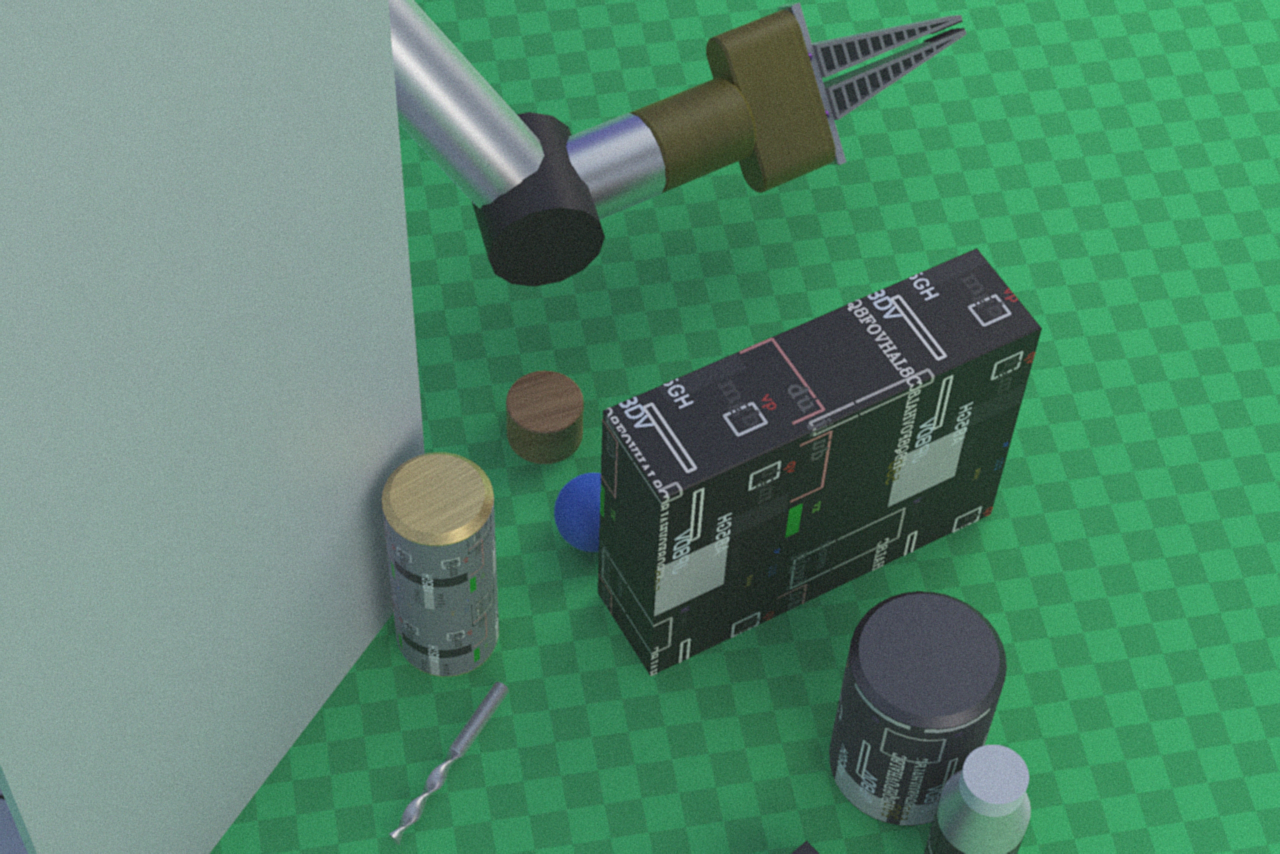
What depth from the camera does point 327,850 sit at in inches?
45.89

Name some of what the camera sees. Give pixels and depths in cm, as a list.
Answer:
- cylinder (544, 417): 128.1 cm

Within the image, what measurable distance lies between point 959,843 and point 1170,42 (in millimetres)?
619

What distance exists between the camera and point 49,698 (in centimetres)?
93.5

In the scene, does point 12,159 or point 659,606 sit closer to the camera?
point 12,159

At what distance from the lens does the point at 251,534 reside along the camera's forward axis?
3.404ft

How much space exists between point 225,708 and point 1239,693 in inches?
20.44

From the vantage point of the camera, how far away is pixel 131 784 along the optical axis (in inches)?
41.04

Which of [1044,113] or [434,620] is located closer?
[434,620]

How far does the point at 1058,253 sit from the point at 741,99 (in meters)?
0.226

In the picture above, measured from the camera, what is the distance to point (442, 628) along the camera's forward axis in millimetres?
1179

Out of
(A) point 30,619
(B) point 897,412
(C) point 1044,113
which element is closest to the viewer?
(A) point 30,619

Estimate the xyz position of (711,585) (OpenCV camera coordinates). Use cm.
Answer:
(3.6, 7.9, 118.3)

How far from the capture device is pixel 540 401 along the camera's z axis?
1.287 meters

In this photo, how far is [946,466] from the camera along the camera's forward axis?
1217mm

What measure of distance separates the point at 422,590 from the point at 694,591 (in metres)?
0.135

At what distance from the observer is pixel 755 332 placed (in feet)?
4.455

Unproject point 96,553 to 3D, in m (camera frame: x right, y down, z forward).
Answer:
(-0.209, 0.049, 0.915)
